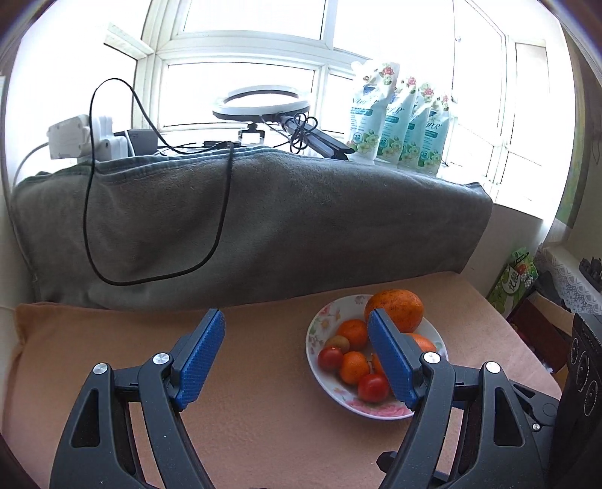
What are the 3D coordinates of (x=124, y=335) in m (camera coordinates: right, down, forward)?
(-0.218, 0.108, 0.217)

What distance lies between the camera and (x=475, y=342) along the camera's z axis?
0.27m

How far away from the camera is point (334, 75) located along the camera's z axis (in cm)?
80.4

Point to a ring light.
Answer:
(262,104)

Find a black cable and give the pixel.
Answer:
[85,210]

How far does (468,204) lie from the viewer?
0.32 meters

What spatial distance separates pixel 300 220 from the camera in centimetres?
23.6

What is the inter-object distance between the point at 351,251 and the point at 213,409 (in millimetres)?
245

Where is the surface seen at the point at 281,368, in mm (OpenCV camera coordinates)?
(-17, 131, 230)

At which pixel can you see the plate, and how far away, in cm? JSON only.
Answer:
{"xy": [320, 327], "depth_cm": 26.0}

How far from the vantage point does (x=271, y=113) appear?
0.40 meters

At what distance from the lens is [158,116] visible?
70.3 cm

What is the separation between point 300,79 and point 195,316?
0.99m

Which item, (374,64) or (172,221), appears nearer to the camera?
(172,221)

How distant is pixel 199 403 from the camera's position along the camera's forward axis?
0.18 meters

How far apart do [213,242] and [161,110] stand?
0.88 metres

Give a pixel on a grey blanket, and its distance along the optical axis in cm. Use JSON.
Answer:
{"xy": [263, 218], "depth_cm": 23.2}

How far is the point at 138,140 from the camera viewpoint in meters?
0.21

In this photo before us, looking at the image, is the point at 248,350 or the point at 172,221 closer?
the point at 172,221

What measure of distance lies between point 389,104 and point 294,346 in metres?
0.50

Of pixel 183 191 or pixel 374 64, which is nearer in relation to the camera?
pixel 183 191
